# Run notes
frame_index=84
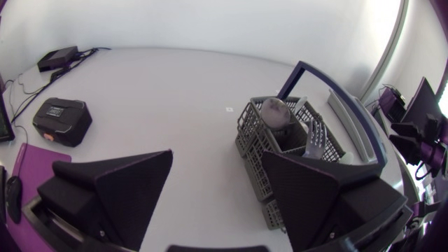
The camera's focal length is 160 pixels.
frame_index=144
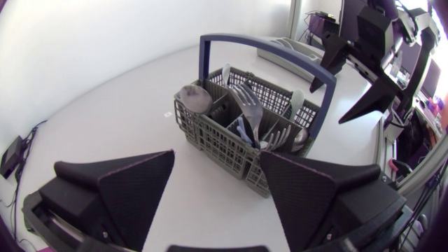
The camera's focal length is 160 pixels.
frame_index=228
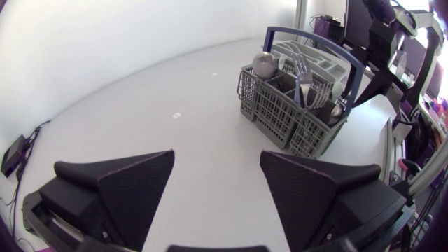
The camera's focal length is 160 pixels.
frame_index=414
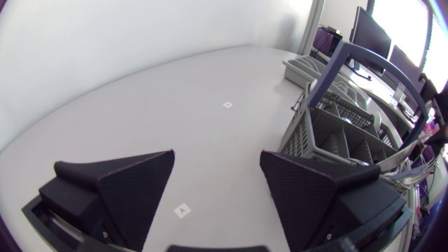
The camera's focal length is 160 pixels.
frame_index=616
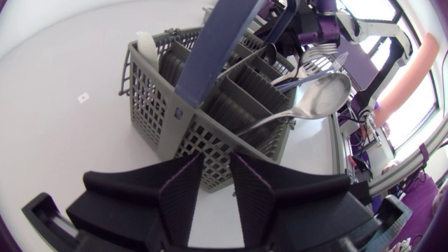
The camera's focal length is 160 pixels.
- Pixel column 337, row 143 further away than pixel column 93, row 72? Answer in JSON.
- {"answer": true}
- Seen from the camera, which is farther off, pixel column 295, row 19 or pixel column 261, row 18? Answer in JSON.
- {"answer": "pixel column 261, row 18"}
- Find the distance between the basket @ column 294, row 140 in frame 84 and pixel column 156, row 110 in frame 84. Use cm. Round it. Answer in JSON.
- {"answer_cm": 32}
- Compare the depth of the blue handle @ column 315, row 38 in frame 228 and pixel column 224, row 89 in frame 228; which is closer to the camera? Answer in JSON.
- {"answer": "blue handle @ column 315, row 38 in frame 228"}
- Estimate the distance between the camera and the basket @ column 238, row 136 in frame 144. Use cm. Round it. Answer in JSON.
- {"answer_cm": 21}
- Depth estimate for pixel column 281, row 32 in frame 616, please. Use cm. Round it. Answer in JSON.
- {"answer_cm": 23}
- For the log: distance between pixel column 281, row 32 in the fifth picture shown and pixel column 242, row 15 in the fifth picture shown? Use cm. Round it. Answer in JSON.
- {"answer_cm": 21}
